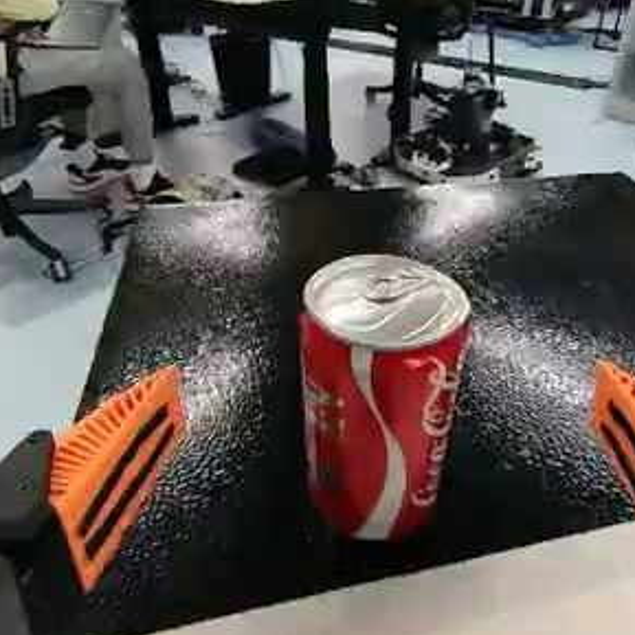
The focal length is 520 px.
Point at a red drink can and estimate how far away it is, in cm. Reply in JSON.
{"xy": [387, 400], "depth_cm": 17.0}
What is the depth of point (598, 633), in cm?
18.5
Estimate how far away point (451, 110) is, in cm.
239.9
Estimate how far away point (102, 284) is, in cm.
165.8
